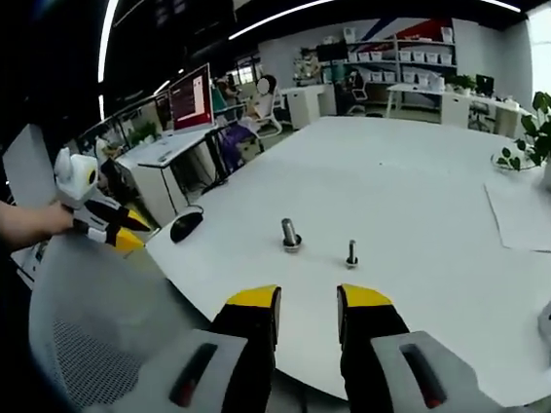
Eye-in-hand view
I want the one farther from the camera, the surface at (233, 266) or the surface at (385, 258). surface at (233, 266)
Tell me how far into the scene the surface at (318, 122) sits, measured from the camera. (in cm) 110.2
what is the distance from camera to the surface at (441, 154) minus the distance to the surface at (466, 286)
(in cm) 32.8
Please give distance of the surface at (392, 53) from the surface at (441, 154). (in cm) 506.4
Do you think the surface at (392, 53) or the surface at (408, 223) is closer to the camera? surface at (408, 223)
how far is it the surface at (233, 266) to the surface at (385, 258)
(in cm) 28.5
Please estimate how far the surface at (466, 286) lies from the surface at (408, 223). (in cm) 18.4
